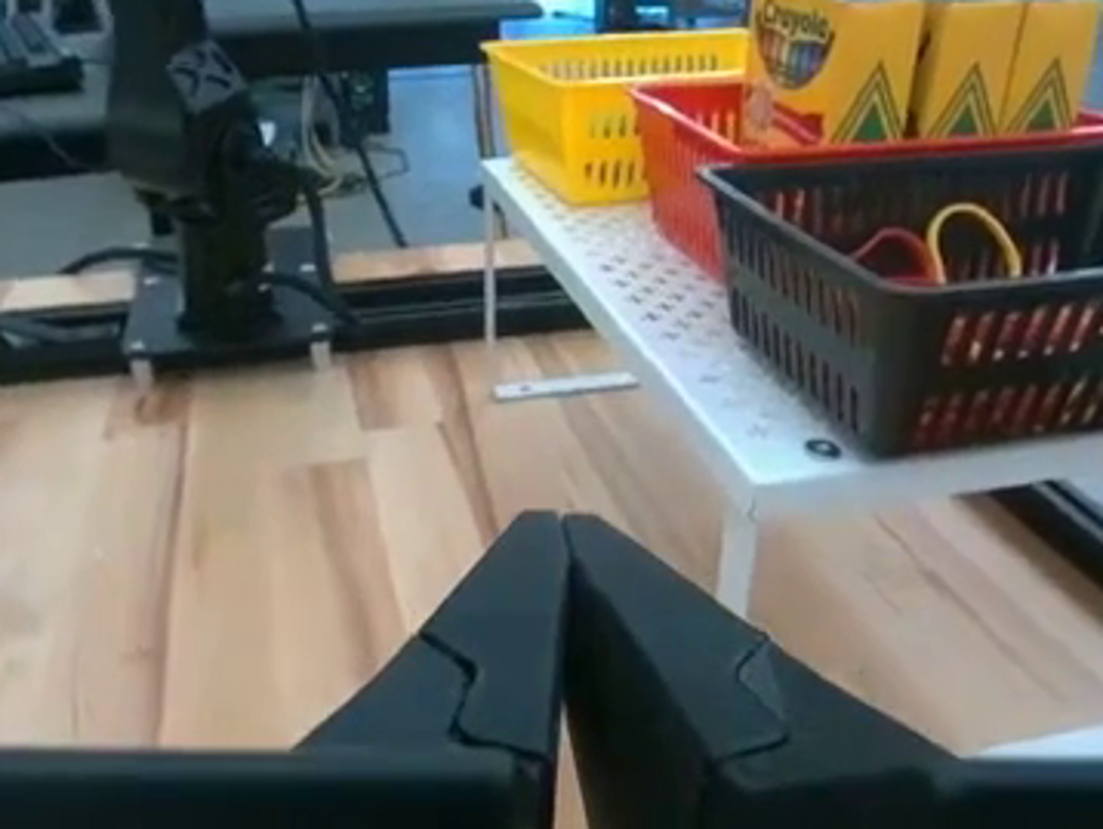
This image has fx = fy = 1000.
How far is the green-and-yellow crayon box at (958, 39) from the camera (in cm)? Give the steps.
Real span ~ 3.3 cm
Opposite edges: (921, 34), (1016, 49)
Span in pixels = sqrt((1016 - 921)**2 + (49 - 34)**2) = 96 px
Depth = focal length * real span / span in pixels = 1000 * 3.3 / 96 = 34.4 cm
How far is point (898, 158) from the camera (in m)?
0.32
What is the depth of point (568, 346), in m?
0.64
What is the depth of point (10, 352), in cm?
59.3
